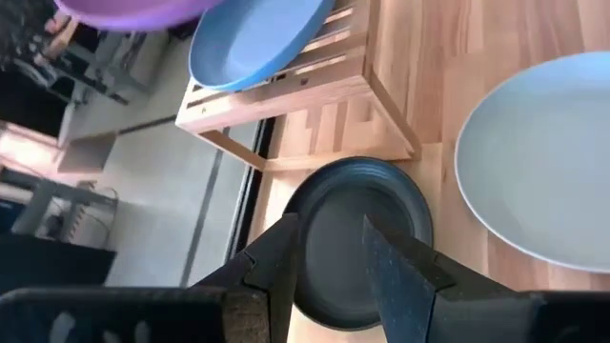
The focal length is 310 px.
Question: In a right-to-left scan of the image, is the off-white plate at x=532, y=151 met before or after the midpoint?
1: after
2: before
Answer: 2

Question: Say someone nudges the off-white plate at x=532, y=151 straight away from the middle of the picture. Would it slide left or right?
1: right
2: left
Answer: 1

